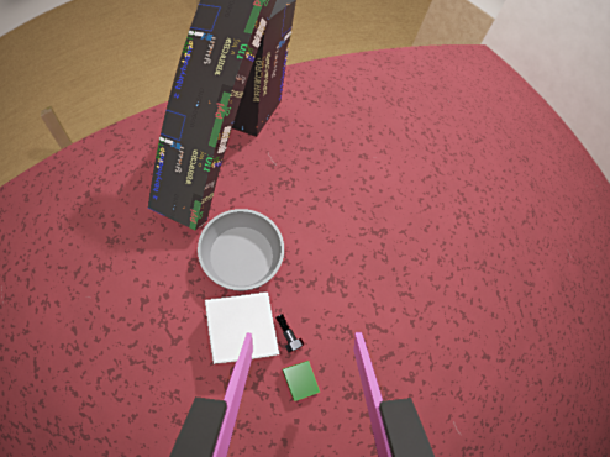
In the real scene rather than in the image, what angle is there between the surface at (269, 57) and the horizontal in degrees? 90
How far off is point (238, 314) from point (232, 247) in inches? 2.7
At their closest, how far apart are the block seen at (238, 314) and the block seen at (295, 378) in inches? 0.5
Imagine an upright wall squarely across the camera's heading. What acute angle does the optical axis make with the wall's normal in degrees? 63
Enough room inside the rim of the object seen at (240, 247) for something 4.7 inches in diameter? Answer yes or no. No
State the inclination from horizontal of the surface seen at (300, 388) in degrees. 0
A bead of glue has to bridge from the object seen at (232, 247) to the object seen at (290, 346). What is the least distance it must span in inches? 1.0
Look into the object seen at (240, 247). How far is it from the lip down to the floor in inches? 0.7
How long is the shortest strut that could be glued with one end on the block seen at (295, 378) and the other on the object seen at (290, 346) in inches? 0.4
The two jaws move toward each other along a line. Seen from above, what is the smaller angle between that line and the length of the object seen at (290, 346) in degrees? 61
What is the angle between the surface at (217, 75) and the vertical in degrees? 39
